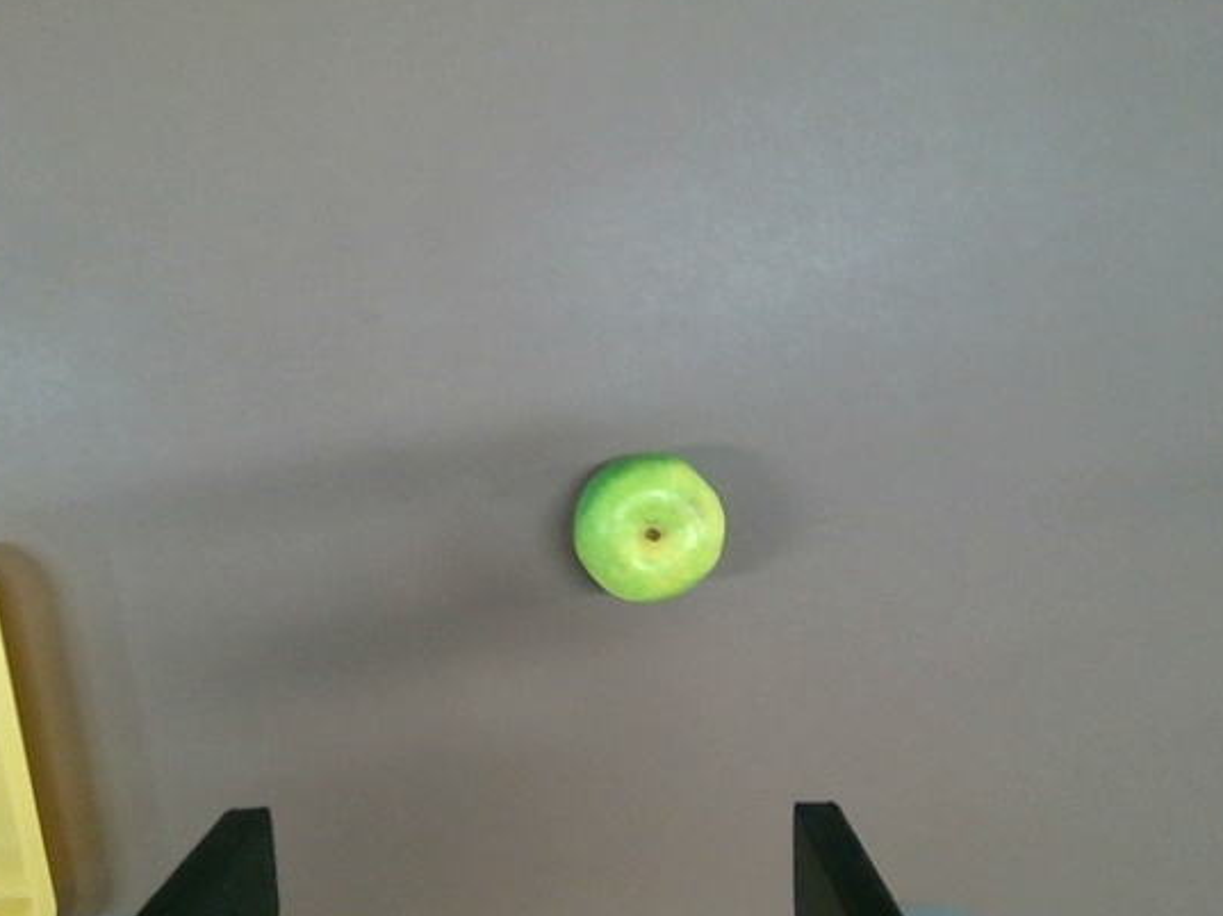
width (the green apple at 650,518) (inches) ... 3.1
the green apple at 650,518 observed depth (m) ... 0.461
